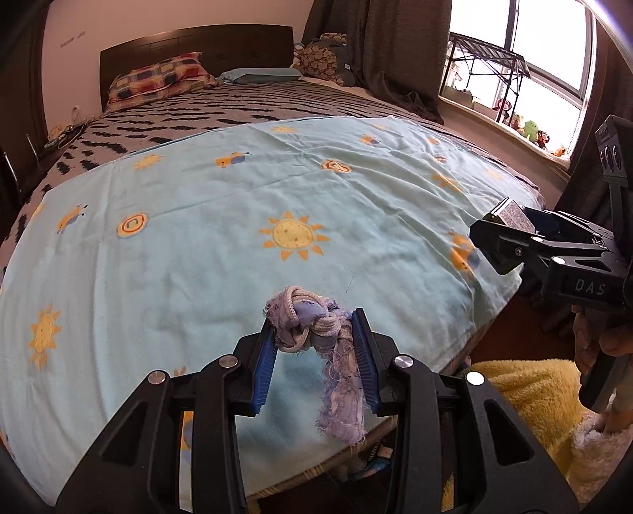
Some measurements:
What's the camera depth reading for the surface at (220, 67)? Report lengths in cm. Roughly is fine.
125 centimeters.
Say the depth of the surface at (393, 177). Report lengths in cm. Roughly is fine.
33 centimeters.
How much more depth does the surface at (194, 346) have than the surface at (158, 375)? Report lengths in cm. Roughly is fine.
8 centimeters.
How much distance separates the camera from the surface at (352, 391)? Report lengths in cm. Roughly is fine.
10 centimeters.
